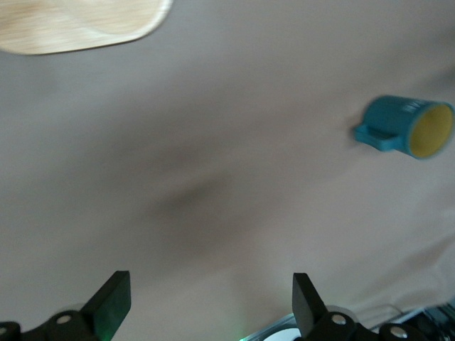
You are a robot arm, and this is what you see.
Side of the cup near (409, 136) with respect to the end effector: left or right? Right.
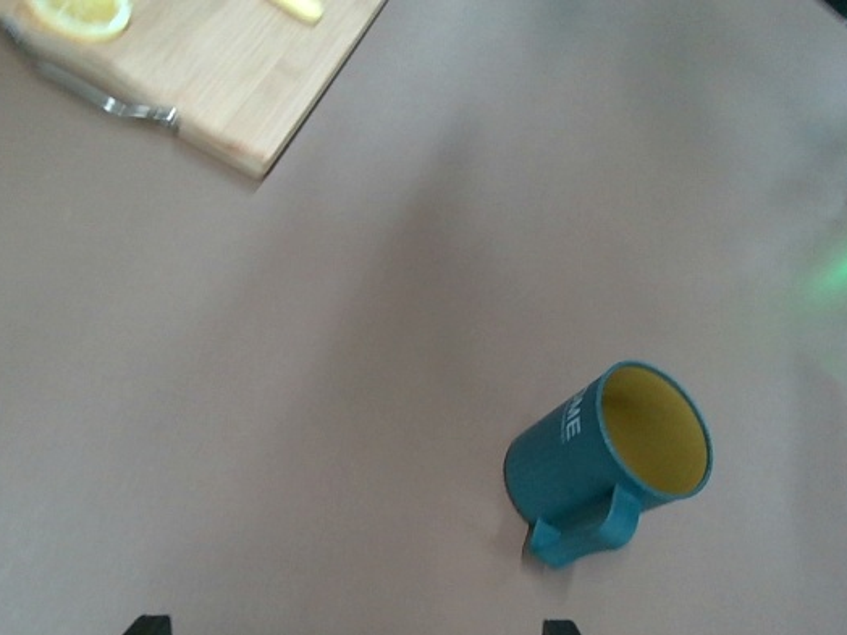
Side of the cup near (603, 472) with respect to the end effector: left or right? Right.
